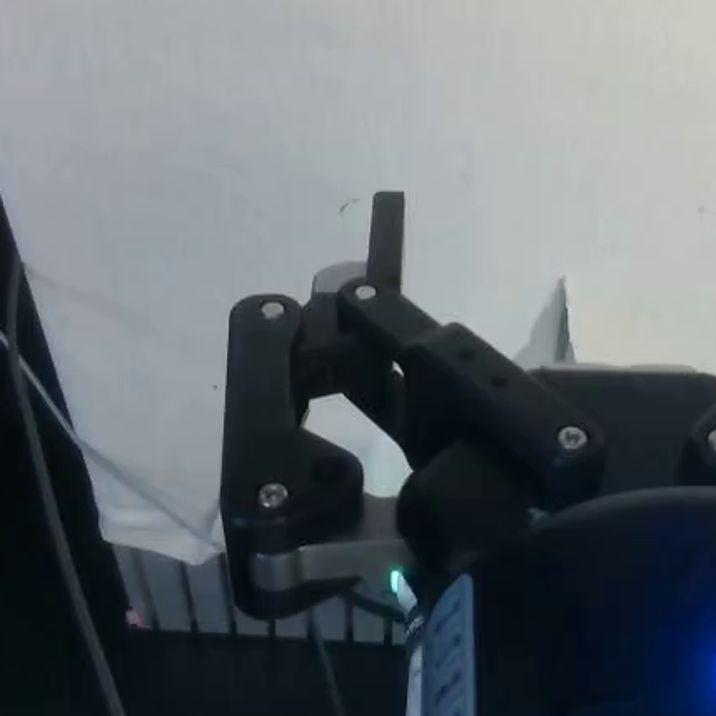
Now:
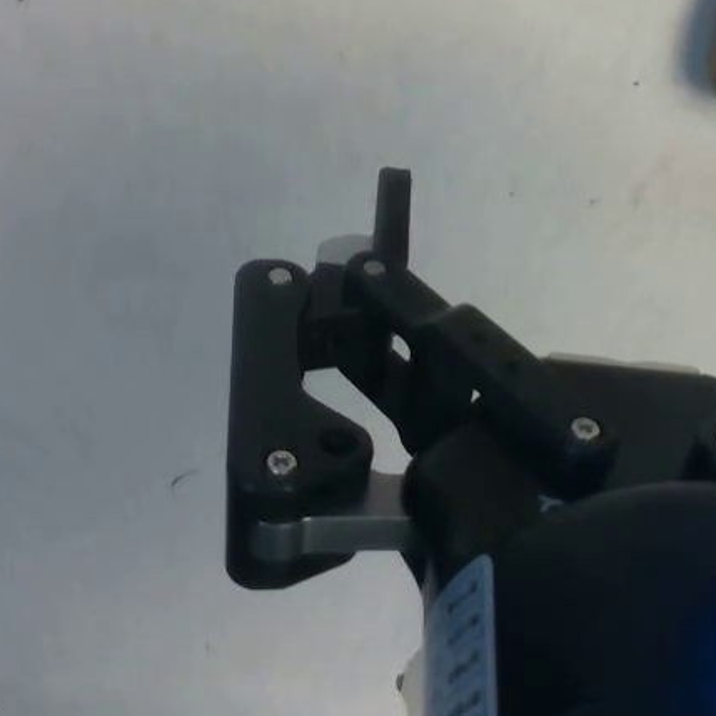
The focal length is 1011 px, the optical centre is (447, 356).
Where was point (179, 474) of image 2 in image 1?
[347, 201]
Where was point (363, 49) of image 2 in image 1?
out of view
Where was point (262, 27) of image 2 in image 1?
out of view
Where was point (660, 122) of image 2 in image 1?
out of view
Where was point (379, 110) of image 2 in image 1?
out of view
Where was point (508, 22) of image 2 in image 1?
out of view
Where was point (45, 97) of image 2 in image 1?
out of view
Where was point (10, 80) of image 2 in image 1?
out of view
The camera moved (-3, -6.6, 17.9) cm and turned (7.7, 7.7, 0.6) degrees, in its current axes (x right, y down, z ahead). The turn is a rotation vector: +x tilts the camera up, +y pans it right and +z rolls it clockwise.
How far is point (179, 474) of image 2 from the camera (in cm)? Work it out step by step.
In image 1: (347, 201)
Lens distortion: small
With the camera's turn undone = (347, 201) rotated by (-7.7, -7.7, -0.6) degrees = (208, 338)
Shift in y = 338 - 474 = -136 px
Pixels from centre = 338 - 356 = -18 px
Depth = (focal length * move down - pixels from centre * move ahead) / shift = (1011 * (-6.6) - (-18) * 17.9) / (-136) = (-6672.6 - (-322.2)) / (-136) = -6350.4 / (-136) = 46.7 cm
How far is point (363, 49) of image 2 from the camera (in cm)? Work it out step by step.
In image 1: out of view, so can't triangulate
Estimated depth ~ 35.3 cm
